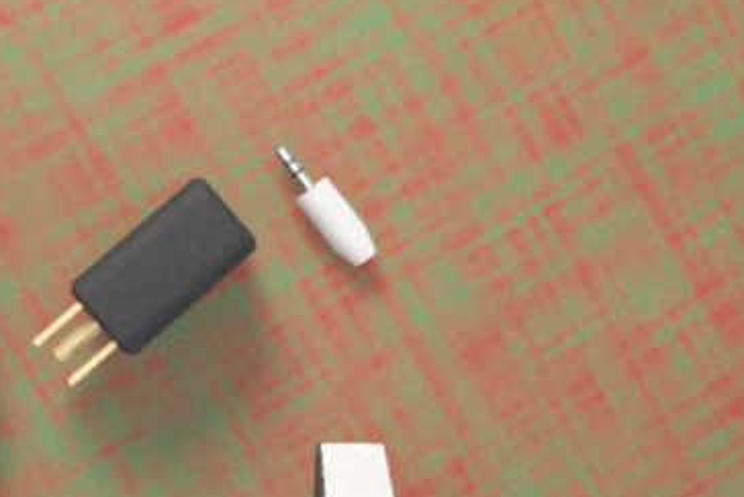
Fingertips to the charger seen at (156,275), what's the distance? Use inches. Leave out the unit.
2.9
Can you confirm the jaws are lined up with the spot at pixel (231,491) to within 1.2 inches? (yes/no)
no
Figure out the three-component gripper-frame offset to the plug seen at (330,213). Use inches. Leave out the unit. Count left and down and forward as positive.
[-1.5, -0.5, +4.2]
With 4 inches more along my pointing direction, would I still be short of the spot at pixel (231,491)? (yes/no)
no
